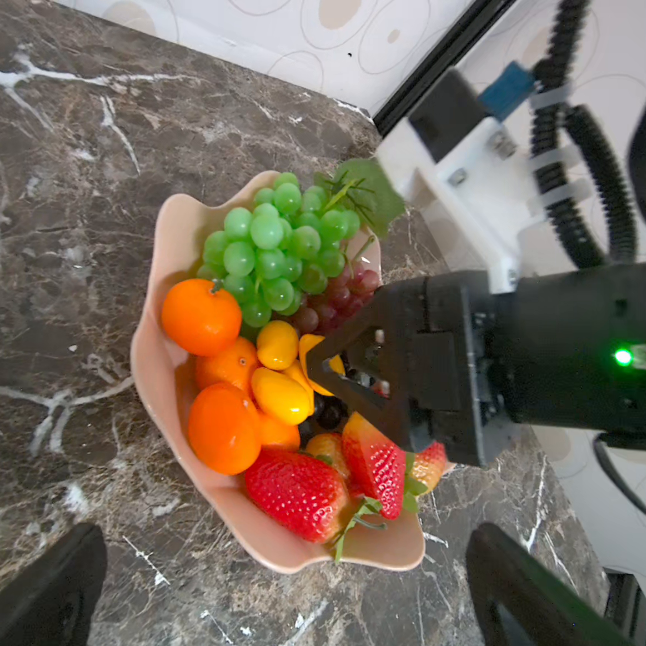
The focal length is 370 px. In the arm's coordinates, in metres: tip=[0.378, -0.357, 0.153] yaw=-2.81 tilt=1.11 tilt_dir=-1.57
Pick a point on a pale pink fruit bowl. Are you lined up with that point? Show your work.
Pale pink fruit bowl: at (154, 370)
Spot straight below the gripper: (131, 563)
Error right in the picture ~ -0.020 m (measured in the arm's xy plane; from this camera angle, the point appears right of the landing spot)
Error up in the picture ~ 0.073 m
Picture right, in the arm's axes = (cos(yaw), sin(yaw)) = (cos(-2.81), sin(-2.81)) = (-0.946, -0.326)
Picture up, in the arm's axes = (-sin(yaw), cos(yaw)) = (0.326, -0.946)
Move = error right * picture right + error up * picture up = -0.020 * (-0.946, -0.326) + 0.073 * (0.326, -0.946) = (0.043, -0.063) m
Target = tip + move = (0.378, -0.357) + (0.043, -0.063) = (0.421, -0.420) m
Length of the move = sqrt(0.043**2 + (-0.063)**2) = 0.076 m
Lined up (within 0.02 m)? 0.076 >= 0.02, so no
